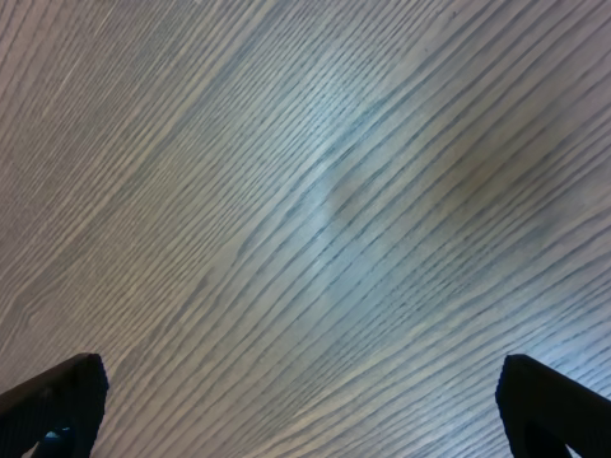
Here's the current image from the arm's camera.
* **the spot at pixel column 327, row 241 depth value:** 27.1 cm.
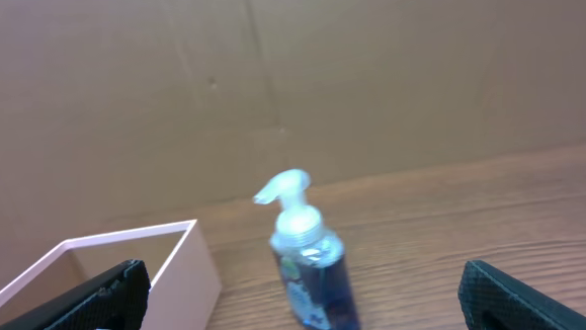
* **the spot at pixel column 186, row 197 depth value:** 69.6 cm.
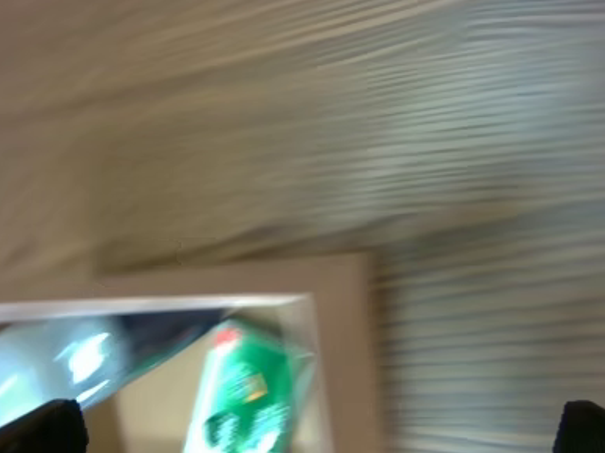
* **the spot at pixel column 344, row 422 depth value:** 29.0 cm.
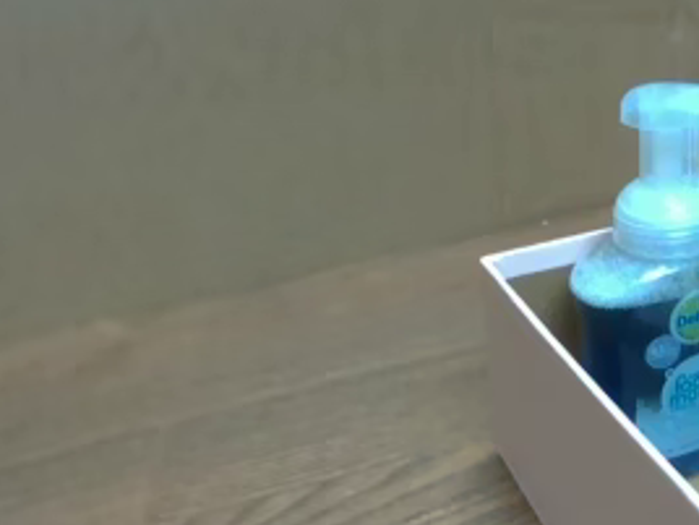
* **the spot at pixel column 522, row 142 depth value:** 62.9 cm.
